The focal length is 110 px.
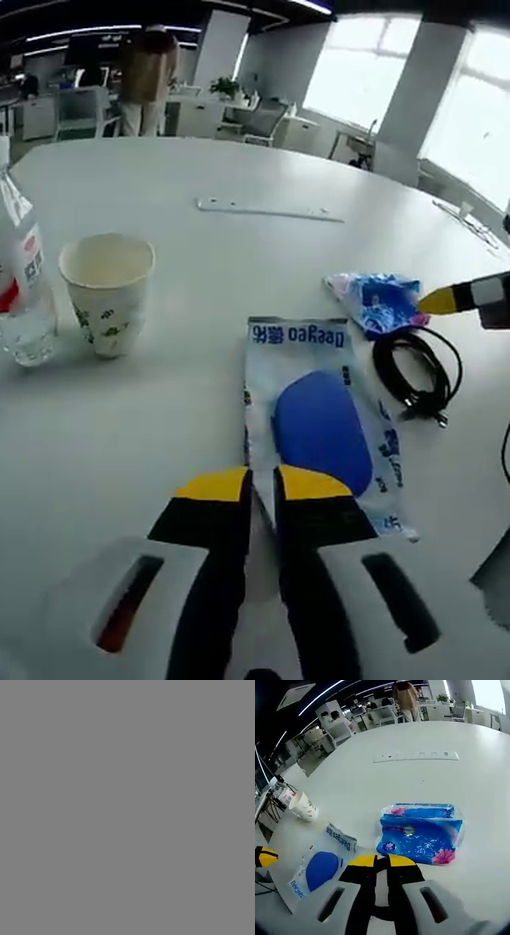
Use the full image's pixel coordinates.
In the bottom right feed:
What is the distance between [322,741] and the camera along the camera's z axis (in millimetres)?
3209

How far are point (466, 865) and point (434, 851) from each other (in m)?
0.064

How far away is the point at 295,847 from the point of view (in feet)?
0.820

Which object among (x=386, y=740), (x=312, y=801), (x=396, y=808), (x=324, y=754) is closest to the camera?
(x=396, y=808)

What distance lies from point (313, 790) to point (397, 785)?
1.184 feet

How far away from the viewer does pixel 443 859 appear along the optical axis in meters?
0.138

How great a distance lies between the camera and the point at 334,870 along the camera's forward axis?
17.5 cm

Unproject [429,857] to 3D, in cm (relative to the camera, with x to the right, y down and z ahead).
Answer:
(7.3, 7.8, 15.1)

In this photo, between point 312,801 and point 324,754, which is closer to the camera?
point 312,801

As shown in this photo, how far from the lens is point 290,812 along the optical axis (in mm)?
388

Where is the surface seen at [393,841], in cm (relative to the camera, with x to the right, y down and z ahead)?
(2.0, 5.7, 18.4)

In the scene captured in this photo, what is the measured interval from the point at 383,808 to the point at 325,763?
0.584 metres

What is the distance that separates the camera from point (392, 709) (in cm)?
169.9

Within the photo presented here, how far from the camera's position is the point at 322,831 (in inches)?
10.12

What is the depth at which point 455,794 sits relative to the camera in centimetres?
20.7

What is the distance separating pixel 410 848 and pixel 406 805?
0.300 feet

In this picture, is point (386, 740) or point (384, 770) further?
point (386, 740)

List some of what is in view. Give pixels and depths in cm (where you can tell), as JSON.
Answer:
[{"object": "cable", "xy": [260, 893]}, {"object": "tissue pack", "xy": [420, 837], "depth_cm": 17.3}, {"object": "bag", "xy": [321, 868], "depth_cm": 18.3}]
